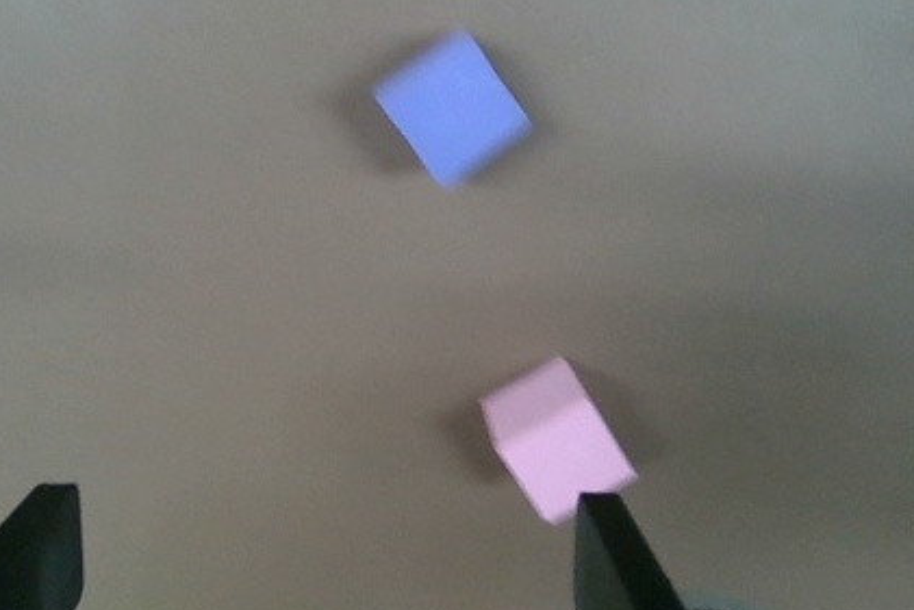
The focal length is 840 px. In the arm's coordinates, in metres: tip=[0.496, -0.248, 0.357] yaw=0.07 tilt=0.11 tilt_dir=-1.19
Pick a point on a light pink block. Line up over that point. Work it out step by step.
Light pink block: pixel (556, 446)
Where the gripper would land: (345, 204)
Gap right in the image ~ 0.120 m
Gap up in the image ~ -0.136 m
Image right, in the arm's axes = (cos(yaw), sin(yaw)) = (cos(0.07), sin(0.07)) = (0.998, 0.070)
Image up, in the arm's axes = (-sin(yaw), cos(yaw)) = (-0.070, 0.998)
Move = gap right * image right + gap up * image up = 0.120 * (0.998, 0.070) + (-0.136) * (-0.070, 0.998) = (0.129, -0.127) m
Goal = tip + move = (0.496, -0.248) + (0.129, -0.127) = (0.625, -0.375) m
Distance to move = sqrt(0.129**2 + (-0.127)**2) = 0.181 m
Lined up before moving (within 0.02 m)? 0.181 >= 0.02, so no
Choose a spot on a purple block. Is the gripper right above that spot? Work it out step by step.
Purple block: pixel (450, 103)
Where the gripper would land: (345, 204)
Gap right in the image ~ 0.058 m
Gap up in the image ~ 0.064 m
Image right, in the arm's axes = (cos(yaw), sin(yaw)) = (cos(0.07), sin(0.07)) = (0.998, 0.070)
Image up, in the arm's axes = (-sin(yaw), cos(yaw)) = (-0.070, 0.998)
Move = gap right * image right + gap up * image up = 0.058 * (0.998, 0.070) + 0.064 * (-0.070, 0.998) = (0.053, 0.068) m
Goal = tip + move = (0.496, -0.248) + (0.053, 0.068) = (0.549, -0.180) m
Distance to move = sqrt(0.053**2 + 0.068**2) = 0.086 m
Lined up (within 0.02 m)? 0.086 >= 0.02, so no
